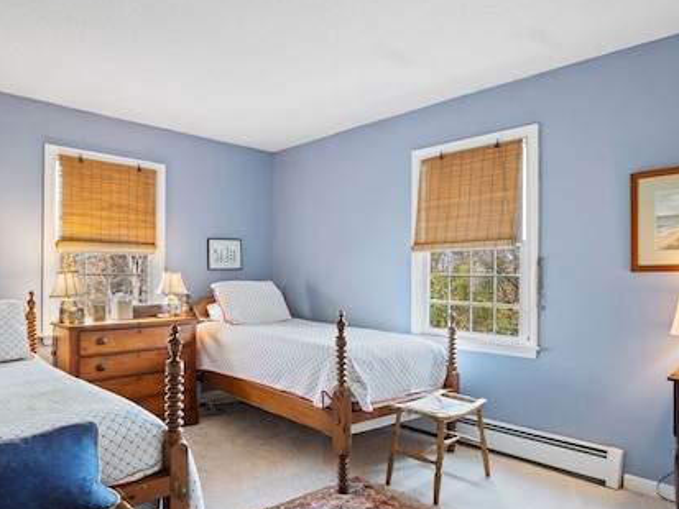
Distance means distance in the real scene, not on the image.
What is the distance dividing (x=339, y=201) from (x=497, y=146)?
1.58m

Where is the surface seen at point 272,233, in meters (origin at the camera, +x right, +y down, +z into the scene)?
(-0.74, -0.22, 5.48)

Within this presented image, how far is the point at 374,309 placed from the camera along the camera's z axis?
441 cm

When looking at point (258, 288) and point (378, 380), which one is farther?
point (258, 288)

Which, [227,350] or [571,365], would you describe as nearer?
[571,365]

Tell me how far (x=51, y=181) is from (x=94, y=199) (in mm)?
337

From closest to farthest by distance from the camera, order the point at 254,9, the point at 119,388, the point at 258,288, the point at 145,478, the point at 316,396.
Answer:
the point at 145,478 < the point at 254,9 < the point at 316,396 < the point at 119,388 < the point at 258,288

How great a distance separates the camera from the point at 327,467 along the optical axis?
3210 millimetres

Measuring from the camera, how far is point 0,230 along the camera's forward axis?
363cm

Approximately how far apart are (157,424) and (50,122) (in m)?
2.96

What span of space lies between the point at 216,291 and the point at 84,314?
1102 millimetres

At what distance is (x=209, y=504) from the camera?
8.61 feet

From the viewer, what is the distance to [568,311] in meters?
3.30

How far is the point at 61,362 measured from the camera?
3576 millimetres

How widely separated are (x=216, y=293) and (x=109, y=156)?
1463 millimetres

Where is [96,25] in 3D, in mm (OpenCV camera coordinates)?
(-1293, -1210, 2680)

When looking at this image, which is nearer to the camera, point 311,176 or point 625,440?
point 625,440

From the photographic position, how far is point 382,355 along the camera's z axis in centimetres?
323

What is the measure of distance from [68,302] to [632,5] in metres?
3.99

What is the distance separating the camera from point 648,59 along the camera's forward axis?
3042 mm

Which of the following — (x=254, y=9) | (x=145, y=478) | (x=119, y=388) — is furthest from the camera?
(x=119, y=388)

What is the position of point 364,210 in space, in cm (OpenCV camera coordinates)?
(21, -38, 455)

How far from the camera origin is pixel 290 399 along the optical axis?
3278mm
